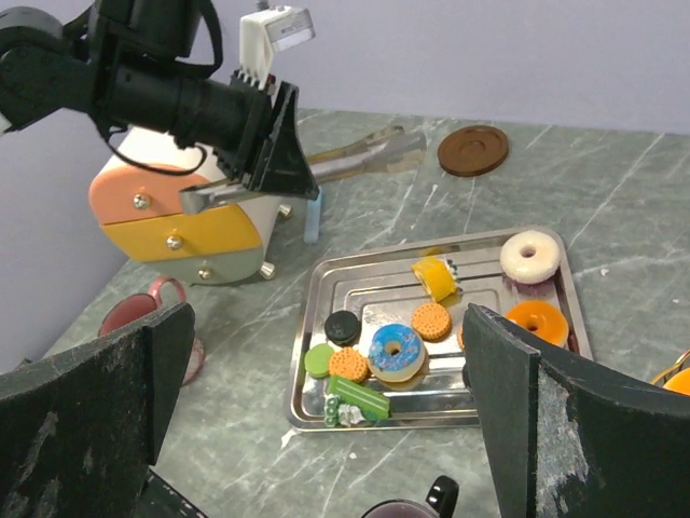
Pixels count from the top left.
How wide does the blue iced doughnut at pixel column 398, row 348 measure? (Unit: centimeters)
about 6.1 cm

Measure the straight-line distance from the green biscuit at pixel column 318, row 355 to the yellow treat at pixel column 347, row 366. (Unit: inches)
about 1.9 in

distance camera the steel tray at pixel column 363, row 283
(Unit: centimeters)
about 65.8 cm

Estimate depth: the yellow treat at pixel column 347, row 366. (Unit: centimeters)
about 56.5 cm

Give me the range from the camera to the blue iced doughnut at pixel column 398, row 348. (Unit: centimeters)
about 55.9 cm

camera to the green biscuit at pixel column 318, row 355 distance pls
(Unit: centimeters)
about 59.6 cm

